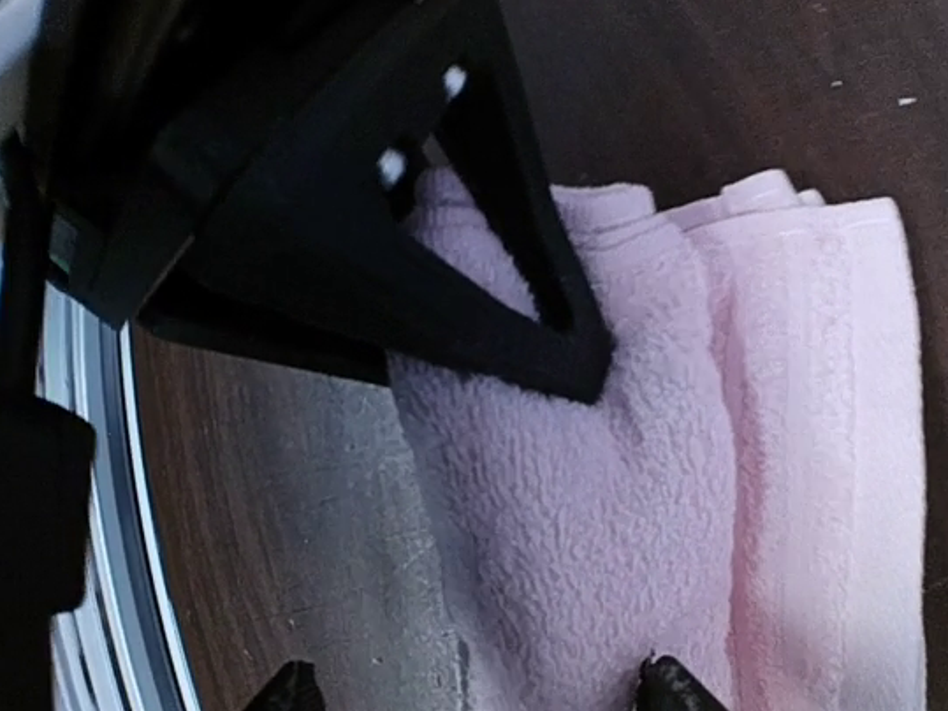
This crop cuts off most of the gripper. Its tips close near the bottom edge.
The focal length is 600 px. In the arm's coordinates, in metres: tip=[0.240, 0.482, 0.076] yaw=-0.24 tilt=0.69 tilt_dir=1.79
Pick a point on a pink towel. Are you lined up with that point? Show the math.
Pink towel: pixel (721, 518)
Going straight down, the gripper lands at: (496, 678)
Gap right in the picture ≈ 0.042 m
Gap up in the picture ≈ 0.028 m
Picture right, in the arm's axes = (cos(yaw), sin(yaw)) = (cos(-0.24), sin(-0.24)) = (0.971, -0.238)
Picture up, in the arm's axes = (-sin(yaw), cos(yaw)) = (0.238, 0.971)
Move = gap right × picture right + gap up × picture up = 0.042 × (0.971, -0.238) + 0.028 × (0.238, 0.971) = (0.047, 0.017) m
Target = tip + move = (0.240, 0.482) + (0.047, 0.017) = (0.287, 0.499) m
Distance to move = √(0.047² + 0.017²) = 0.050 m
Lined up (within 0.02 m)? 0.050 ≥ 0.02, so no
